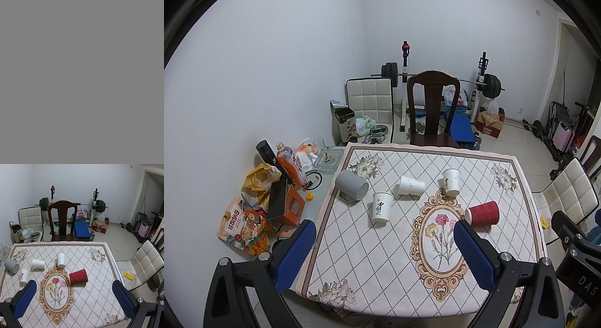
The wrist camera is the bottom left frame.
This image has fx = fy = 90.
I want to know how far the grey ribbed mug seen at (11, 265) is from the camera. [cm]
51.2cm

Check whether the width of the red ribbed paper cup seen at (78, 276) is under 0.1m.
yes

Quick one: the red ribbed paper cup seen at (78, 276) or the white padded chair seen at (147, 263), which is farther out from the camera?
the white padded chair

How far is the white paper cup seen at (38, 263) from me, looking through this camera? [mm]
568mm

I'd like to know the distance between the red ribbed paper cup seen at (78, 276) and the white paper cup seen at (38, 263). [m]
0.273m

